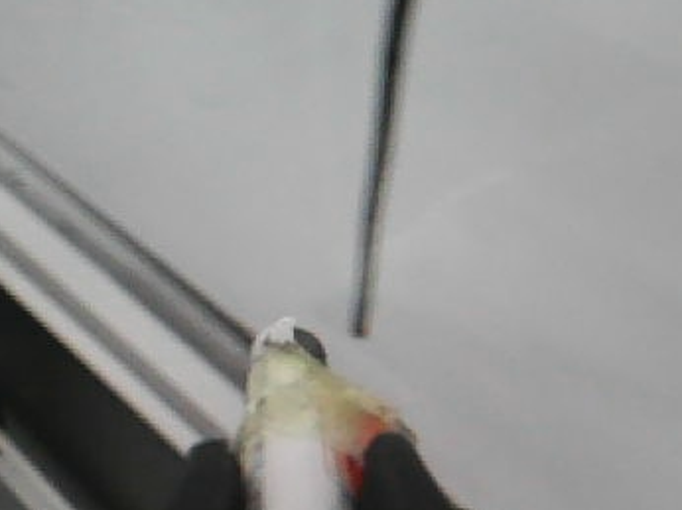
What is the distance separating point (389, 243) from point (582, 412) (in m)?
0.048

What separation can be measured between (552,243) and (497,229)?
0.035 ft

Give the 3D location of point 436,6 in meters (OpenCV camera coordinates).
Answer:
(0.014, -0.038, 0.146)

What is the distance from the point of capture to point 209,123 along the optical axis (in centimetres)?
21.0

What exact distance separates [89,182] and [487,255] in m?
0.145

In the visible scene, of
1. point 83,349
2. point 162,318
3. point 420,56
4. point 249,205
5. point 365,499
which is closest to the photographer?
point 365,499

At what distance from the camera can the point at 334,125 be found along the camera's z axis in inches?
7.09

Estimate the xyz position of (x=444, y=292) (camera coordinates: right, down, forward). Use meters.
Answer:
(0.020, 0.007, 0.185)

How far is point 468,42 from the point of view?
14.6cm

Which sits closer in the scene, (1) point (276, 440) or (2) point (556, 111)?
(1) point (276, 440)

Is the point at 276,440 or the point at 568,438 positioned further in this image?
the point at 568,438

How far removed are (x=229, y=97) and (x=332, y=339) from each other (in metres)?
0.063

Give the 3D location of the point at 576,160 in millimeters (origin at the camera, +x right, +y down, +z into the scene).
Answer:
(35, -14, 144)

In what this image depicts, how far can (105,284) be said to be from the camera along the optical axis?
324 millimetres

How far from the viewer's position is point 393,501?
0.094 meters

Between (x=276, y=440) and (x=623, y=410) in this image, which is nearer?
(x=276, y=440)

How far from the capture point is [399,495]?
0.313ft

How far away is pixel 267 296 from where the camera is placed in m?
0.236

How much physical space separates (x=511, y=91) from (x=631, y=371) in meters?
0.051

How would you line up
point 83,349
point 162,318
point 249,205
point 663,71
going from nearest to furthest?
point 663,71, point 249,205, point 162,318, point 83,349

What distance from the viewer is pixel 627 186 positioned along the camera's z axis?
141mm

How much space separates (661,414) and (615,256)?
3.0 centimetres

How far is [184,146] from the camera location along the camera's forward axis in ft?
0.736
